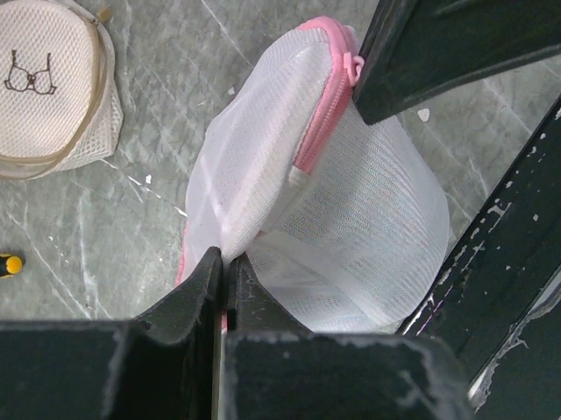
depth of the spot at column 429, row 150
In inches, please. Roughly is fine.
12
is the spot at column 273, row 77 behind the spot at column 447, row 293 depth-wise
nope
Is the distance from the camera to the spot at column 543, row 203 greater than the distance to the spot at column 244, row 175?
yep
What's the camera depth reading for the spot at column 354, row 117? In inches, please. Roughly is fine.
6
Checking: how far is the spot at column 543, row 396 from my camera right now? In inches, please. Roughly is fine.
11
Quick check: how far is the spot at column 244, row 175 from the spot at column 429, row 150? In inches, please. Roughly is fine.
9
